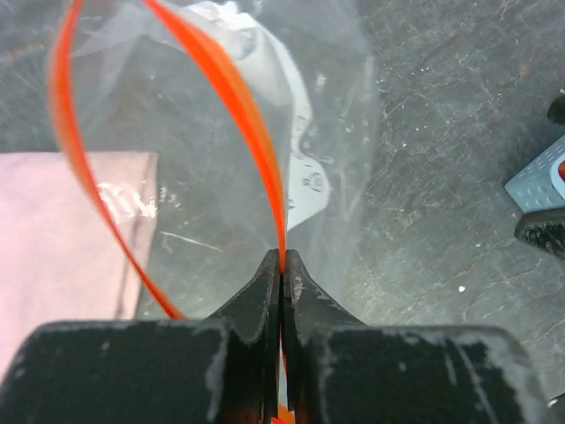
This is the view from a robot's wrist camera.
The surface at (135, 224) appears at a camera distance of 352 mm.
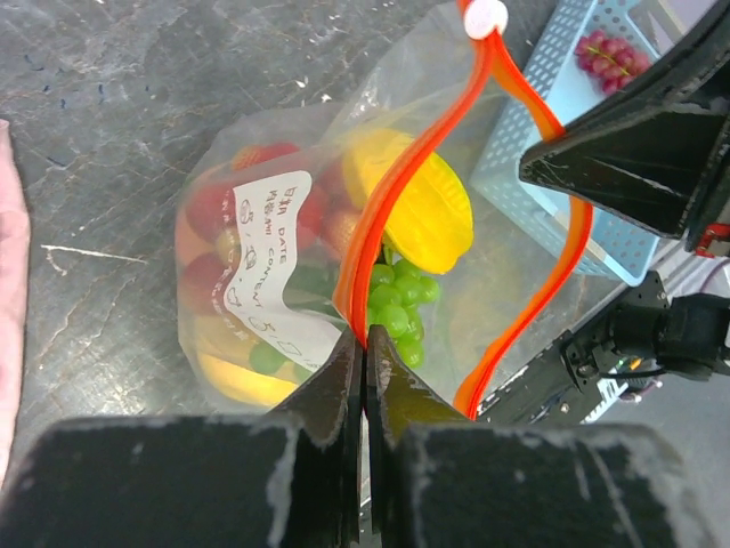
The surface at (76, 47) appears at a camera distance of 321 mm.
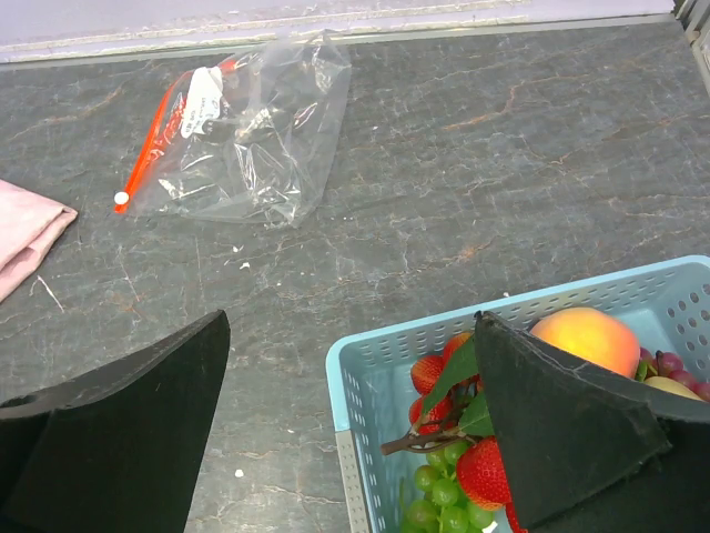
The surface at (555, 412) appears at a camera distance of 90 mm.
